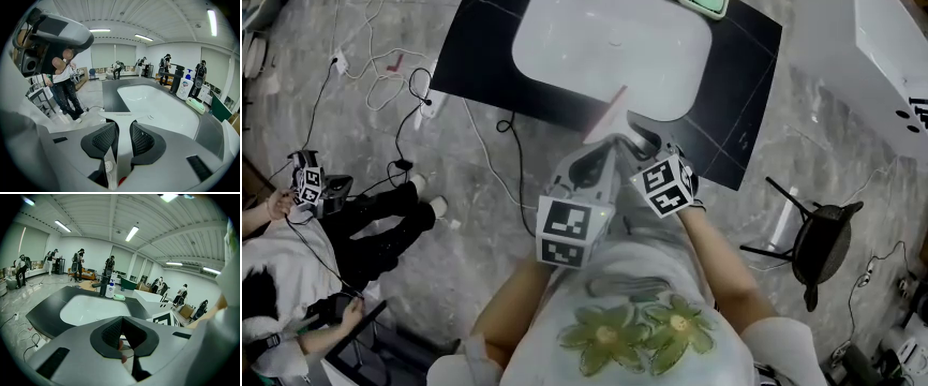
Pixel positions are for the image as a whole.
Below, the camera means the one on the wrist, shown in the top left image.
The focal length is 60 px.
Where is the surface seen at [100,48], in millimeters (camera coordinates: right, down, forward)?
(-1506, -3238, 3126)

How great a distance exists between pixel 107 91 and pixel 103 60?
430.0 cm

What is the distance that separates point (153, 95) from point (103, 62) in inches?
172.06

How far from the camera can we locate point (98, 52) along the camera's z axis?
323.5 centimetres

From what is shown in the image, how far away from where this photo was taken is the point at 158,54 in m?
2.96

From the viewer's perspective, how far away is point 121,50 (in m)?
3.51

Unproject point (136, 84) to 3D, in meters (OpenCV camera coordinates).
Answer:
(0.115, -0.093, 0.446)

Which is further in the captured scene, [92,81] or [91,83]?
[92,81]

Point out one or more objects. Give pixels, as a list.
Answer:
- squeegee [120, 114]

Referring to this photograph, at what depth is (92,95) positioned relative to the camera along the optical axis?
1808 mm

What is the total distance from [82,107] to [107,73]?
9.641 ft

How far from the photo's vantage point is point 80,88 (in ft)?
7.58

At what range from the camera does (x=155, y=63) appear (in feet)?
11.26

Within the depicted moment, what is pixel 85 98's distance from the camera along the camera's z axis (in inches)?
64.62

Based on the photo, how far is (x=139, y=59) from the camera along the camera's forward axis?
10.863 feet

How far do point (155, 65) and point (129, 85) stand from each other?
4.33m

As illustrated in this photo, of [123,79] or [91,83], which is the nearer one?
[123,79]

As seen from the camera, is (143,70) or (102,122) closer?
(102,122)
